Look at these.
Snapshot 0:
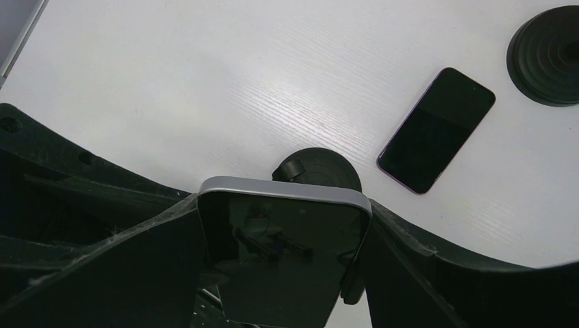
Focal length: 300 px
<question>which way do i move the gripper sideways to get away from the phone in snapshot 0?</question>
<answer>left</answer>
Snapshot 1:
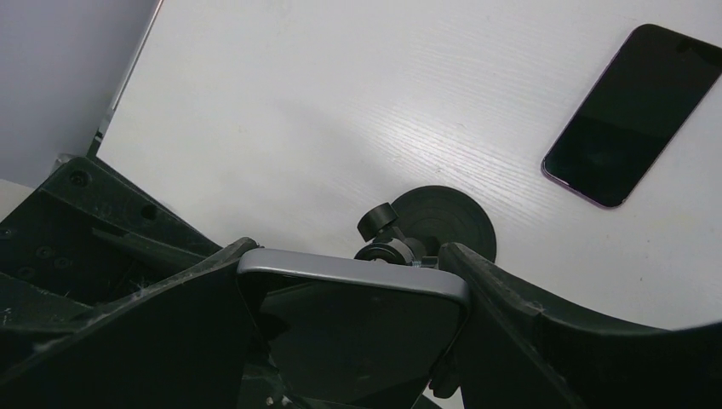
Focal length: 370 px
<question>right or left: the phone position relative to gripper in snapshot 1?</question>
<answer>right</answer>
